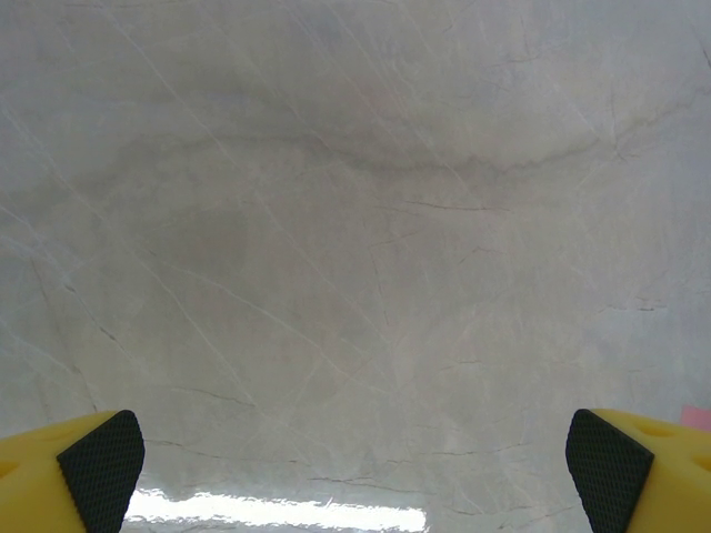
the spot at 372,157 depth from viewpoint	14 centimeters
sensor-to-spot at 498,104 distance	16 centimeters
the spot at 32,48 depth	11 centimeters
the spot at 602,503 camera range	8 centimeters
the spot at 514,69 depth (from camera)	16 centimeters
